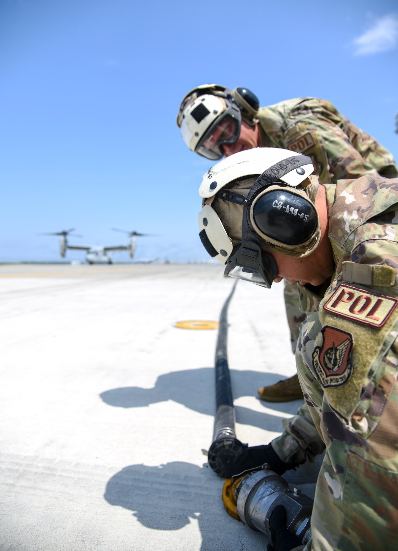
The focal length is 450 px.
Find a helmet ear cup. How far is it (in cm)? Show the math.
Pixel: (284, 217)
Endpoints: (252, 205), (316, 229)
Size in the image = √((316 − 252)² + (229 − 205)²) = 68 px
Actual size ≈ 11.2 cm
Depth = focal length × actual size / size in the image = 450 × 11.2 / 68 = 74.1 cm
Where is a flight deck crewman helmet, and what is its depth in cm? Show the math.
Pixel: (259, 211)
Endpoints: (237, 276), (279, 148)
Size in the image = √((279 − 237)² + (276 − 148)²) = 135 px
Actual size ≈ 23.9 cm
Depth = focal length × actual size / size in the image = 450 × 23.9 / 135 = 79.7 cm
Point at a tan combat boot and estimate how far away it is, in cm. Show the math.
Pixel: (282, 390)
Endpoints: (258, 395), (300, 387)
Size in the image = √((300 − 258)² + (395 − 387)²) = 43 px
Actual size ≈ 12.6 cm
Depth = focal length × actual size / size in the image = 450 × 12.6 / 43 = 131.9 cm
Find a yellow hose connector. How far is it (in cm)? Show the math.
Pixel: (231, 496)
Endpoints: (231, 478), (231, 515)
Size in the image = 515 − 478 = 37 px
Actual size ≈ 7.1 cm
Depth = focal length × actual size / size in the image = 450 × 7.1 / 37 = 86.4 cm
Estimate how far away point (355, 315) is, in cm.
59.8
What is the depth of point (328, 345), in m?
0.61
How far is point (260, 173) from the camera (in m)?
0.79
